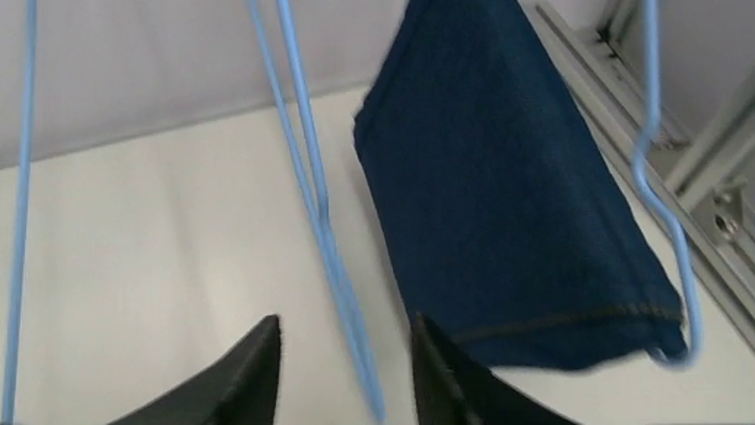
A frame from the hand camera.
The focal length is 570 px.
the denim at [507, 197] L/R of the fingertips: right
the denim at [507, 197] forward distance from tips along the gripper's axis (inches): 4.4
